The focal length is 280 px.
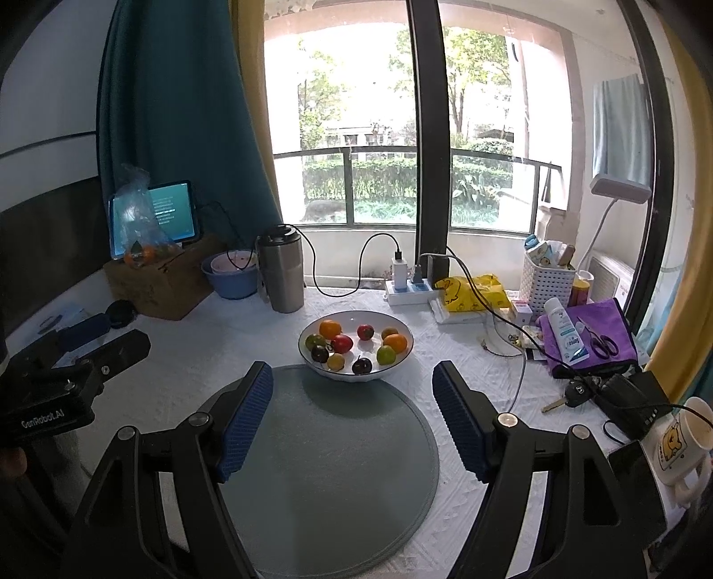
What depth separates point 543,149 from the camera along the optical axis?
155.9cm

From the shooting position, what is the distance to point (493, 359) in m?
0.386

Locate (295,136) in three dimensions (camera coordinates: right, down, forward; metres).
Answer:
(-0.433, -1.182, 1.828)

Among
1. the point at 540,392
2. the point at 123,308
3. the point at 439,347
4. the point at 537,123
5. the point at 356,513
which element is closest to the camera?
the point at 356,513

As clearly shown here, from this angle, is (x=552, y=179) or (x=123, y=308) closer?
(x=123, y=308)

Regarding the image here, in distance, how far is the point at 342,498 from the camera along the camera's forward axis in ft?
0.710

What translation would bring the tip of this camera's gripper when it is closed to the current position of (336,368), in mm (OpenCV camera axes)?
(-24, 73, 252)

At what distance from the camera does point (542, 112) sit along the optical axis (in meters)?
1.430

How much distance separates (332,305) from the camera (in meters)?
0.580

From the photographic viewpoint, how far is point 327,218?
2.129 meters

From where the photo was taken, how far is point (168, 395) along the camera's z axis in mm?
332

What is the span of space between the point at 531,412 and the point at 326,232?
1975 mm

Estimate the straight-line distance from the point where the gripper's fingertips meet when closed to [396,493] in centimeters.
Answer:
19.4

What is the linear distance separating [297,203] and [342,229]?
43.5 centimetres

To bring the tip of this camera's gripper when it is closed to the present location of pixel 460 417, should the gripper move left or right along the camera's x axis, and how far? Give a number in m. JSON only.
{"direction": "right", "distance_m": 0.038}

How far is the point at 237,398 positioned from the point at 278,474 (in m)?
0.222

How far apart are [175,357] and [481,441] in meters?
0.503

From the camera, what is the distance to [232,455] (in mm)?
70

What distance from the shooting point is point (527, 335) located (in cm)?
36.6

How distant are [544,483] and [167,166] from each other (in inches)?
38.02

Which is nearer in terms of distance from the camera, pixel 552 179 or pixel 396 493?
pixel 396 493

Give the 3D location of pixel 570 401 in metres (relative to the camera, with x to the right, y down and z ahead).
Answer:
(0.301, 0.152, 0.266)

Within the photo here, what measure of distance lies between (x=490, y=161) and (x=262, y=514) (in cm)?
227.2

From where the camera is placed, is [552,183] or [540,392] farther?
[552,183]

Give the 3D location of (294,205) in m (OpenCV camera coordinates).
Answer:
(-0.472, -0.701, 2.123)

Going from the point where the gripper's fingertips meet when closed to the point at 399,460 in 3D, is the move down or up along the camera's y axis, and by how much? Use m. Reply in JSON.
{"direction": "down", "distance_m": 0.148}

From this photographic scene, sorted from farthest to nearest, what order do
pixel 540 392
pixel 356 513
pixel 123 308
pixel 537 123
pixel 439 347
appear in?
pixel 537 123 → pixel 123 308 → pixel 439 347 → pixel 540 392 → pixel 356 513
